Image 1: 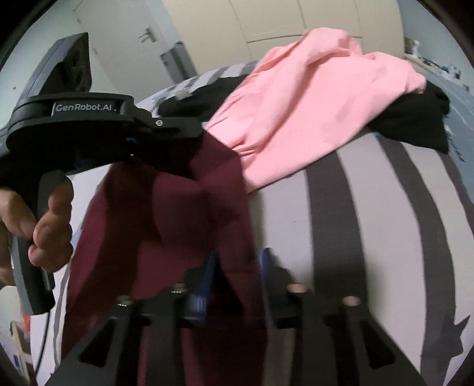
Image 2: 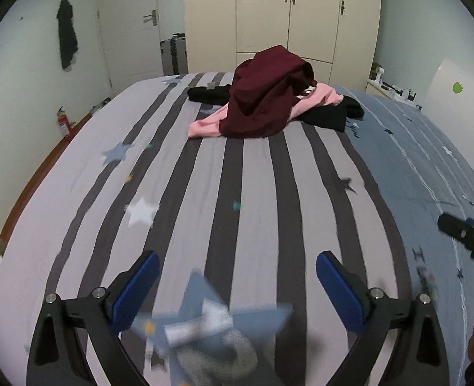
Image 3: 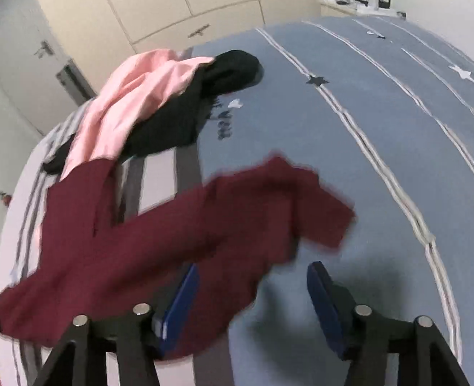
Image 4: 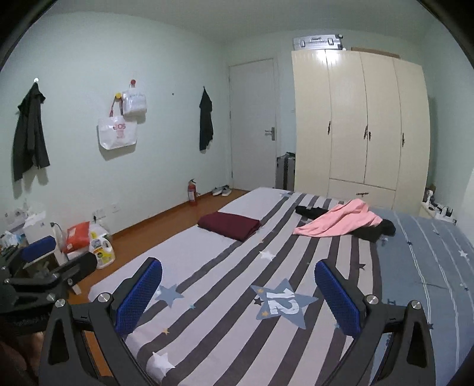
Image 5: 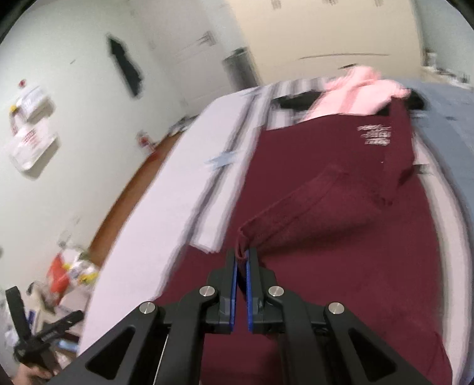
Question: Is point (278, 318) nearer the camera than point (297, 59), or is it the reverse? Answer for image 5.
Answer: Point (278, 318).

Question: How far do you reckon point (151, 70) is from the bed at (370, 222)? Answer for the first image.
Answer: About 86.8 inches, straight-line.

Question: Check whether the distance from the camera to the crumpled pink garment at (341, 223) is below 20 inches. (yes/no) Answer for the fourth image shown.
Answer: No.

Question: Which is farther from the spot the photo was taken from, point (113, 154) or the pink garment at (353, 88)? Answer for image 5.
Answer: Farther: point (113, 154)

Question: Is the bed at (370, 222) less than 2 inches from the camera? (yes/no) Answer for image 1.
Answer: No.

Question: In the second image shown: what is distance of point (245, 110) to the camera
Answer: The camera is 18.0 inches from point (245, 110).

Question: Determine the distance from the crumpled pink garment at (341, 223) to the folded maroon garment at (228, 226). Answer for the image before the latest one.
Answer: They're about 23.4 inches apart.

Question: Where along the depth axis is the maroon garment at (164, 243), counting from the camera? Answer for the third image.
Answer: The camera is 8.2 inches from the maroon garment at (164, 243).

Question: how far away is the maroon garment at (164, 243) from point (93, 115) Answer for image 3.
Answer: roughly 14.7 inches

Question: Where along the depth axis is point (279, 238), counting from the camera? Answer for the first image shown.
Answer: The depth is 5.5 inches.

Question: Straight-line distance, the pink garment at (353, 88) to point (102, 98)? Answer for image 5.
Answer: roughly 83.3 inches

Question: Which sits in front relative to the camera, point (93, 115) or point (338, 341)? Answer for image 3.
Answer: The closer one is point (338, 341).

